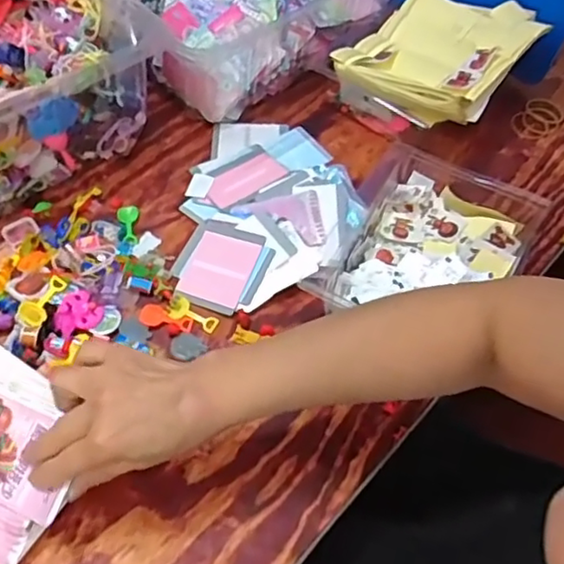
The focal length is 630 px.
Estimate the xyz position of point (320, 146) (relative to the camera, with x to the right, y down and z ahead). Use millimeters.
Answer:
(43, -153, 699)

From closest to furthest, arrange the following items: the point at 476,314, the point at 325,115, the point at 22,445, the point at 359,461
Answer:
the point at 476,314 < the point at 22,445 < the point at 359,461 < the point at 325,115

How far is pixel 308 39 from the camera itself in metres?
0.706

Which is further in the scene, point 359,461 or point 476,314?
point 359,461

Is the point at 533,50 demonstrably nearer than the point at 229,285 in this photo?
No

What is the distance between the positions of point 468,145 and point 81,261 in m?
0.438

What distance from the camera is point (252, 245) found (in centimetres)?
60.0

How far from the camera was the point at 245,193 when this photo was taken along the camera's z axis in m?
0.647

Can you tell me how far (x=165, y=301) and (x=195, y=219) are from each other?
0.102 metres

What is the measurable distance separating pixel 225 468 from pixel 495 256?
0.304m

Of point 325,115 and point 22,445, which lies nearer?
point 22,445

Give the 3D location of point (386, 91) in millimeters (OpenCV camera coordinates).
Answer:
(110, -201, 652)

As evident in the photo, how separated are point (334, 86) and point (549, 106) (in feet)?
0.844

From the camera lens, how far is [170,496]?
497mm

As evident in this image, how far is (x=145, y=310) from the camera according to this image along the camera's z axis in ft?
1.868

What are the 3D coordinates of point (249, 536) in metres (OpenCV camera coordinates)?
(-0.026, 0.189, 0.483)

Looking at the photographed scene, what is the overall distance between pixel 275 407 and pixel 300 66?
448mm

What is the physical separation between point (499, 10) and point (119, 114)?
434mm

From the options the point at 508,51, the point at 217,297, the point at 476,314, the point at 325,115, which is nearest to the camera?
the point at 476,314

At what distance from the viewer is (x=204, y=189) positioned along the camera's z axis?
0.654 m

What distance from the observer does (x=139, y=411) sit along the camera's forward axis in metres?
0.413

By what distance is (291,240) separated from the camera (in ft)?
1.977

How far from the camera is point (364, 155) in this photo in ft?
2.277
